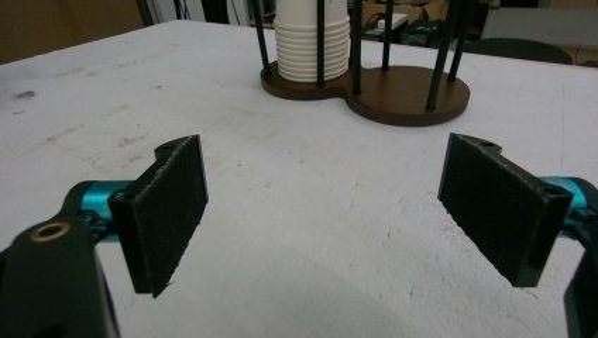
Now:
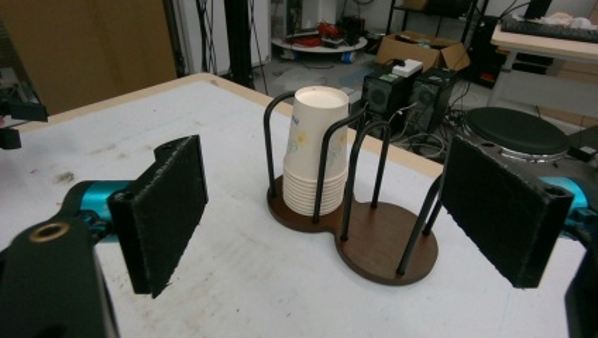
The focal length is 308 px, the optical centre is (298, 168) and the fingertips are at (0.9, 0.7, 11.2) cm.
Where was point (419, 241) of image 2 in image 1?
[445, 86]
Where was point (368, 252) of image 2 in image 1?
[388, 100]
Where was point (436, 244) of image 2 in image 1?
[465, 85]
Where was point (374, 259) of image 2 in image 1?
[396, 103]
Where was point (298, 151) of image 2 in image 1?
out of view
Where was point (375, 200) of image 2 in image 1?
[386, 65]
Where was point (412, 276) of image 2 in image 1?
[445, 110]
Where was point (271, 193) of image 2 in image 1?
[265, 73]
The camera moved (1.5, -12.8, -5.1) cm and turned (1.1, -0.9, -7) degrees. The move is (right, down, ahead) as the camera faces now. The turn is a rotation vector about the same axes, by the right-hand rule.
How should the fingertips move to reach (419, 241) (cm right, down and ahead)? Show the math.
Match in image 1: (445, 86)
Lens distortion: small
Corrected for the turn = (445, 86) rotated by (-1.1, 0.9, 7) degrees = (459, 111)
Parallax in y = 111 - 241 = -130 px
Pixels from centre = 111 - 168 = -57 px
Depth = (focal length * move down - pixels from centre * move ahead) / parallax = (308 * (-12.8) - (-57) * (-5.1)) / (-130) = (-3942.4 - 290.7) / (-130) = -4233.1 / (-130) = 32.6 cm
Right of the camera = (x - centre x) * depth / focal length = (419 - 298) * 32.6 / 308 = 12.8 cm
Down from the camera = (y - centre y) * depth / focal length = (241 - 168) * 32.6 / 308 = 7.7 cm
From the fingertips = (right, down, depth) - fingertips = (12.8, 7.7, 32.6) - (0.9, 0.7, 11.2) = (11.9, 7.0, 21.4) cm
Between the fingers? no
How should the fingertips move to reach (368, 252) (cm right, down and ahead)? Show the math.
Match in image 1: (388, 100)
Lens distortion: small
Corrected for the turn = (388, 100) rotated by (-1.1, 0.9, 7) degrees = (400, 118)
Parallax in y = 118 - 252 = -134 px
Pixels from centre = 118 - 168 = -50 px
Depth = (focal length * move down - pixels from centre * move ahead) / parallax = (308 * (-12.8) - (-50) * (-5.1)) / (-134) = (-3942.4 - 255) / (-134) = -4197.4 / (-134) = 31.3 cm
Right of the camera = (x - centre x) * depth / focal length = (368 - 298) * 31.3 / 308 = 7.1 cm
Down from the camera = (y - centre y) * depth / focal length = (252 - 168) * 31.3 / 308 = 8.5 cm
From the fingertips = (right, down, depth) - fingertips = (7.1, 8.5, 31.3) - (0.9, 0.7, 11.2) = (6.2, 7.8, 20.1) cm
Between the fingers? no
